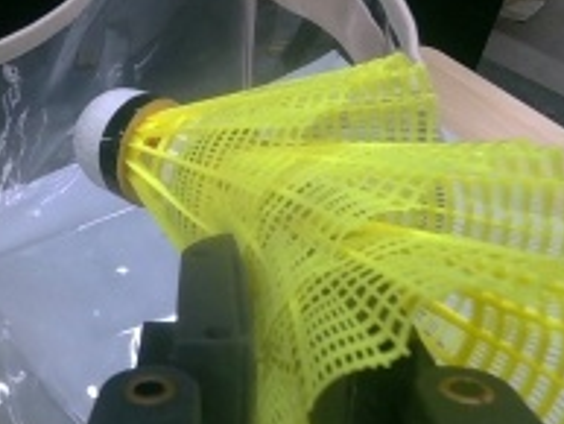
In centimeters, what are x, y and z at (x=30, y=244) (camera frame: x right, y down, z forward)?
(-17.3, 2.2, 42.1)

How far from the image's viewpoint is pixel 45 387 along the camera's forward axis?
1.125 ft

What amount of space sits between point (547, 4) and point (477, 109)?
162.3 centimetres

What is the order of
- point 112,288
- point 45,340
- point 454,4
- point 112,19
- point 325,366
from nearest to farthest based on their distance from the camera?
point 325,366 → point 112,19 → point 45,340 → point 112,288 → point 454,4

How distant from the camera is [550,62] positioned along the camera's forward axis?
176.7cm

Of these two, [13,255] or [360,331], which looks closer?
[360,331]

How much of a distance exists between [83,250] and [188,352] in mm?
366

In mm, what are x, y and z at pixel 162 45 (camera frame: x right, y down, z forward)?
(-68, -93, 356)

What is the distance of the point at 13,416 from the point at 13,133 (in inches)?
6.18

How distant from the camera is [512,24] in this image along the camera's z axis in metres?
1.90

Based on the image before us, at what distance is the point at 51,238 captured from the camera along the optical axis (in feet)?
1.40

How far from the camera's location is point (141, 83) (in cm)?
37.0

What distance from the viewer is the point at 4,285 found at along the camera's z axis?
396mm

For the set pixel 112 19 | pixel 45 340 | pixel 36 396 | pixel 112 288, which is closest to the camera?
pixel 112 19

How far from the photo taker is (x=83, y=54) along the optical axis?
0.30m

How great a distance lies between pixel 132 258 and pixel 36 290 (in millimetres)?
65

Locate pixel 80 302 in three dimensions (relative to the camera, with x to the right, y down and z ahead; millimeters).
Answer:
(-127, 57, 387)

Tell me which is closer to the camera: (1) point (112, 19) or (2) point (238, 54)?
(1) point (112, 19)

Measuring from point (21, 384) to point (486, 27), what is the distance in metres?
1.23

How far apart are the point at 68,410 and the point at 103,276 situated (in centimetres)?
9.8

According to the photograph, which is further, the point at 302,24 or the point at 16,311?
the point at 16,311

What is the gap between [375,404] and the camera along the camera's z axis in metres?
0.07

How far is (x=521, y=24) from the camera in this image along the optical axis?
1898 mm
